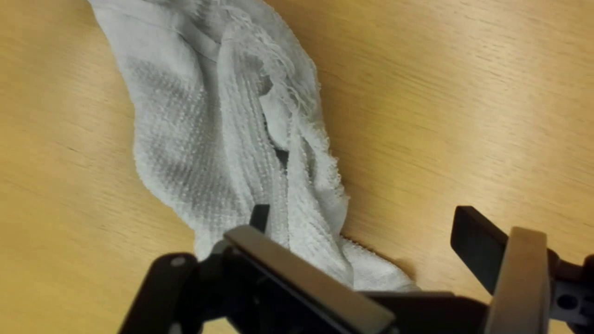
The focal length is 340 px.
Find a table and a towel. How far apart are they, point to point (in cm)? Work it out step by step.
Table: at (454, 112), depth ≈ 24.5 cm
Towel: at (181, 138), depth ≈ 24.1 cm
Difference across the image ≈ 19.6 cm
Depth difference = 24.5 - 24.1 = 0.4 cm
Distance = √(difference across the image² + depth difference²) = √(19.6² + 0.4²) = 19.6 cm
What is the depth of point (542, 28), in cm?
22.4
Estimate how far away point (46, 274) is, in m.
0.344
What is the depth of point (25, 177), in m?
0.321
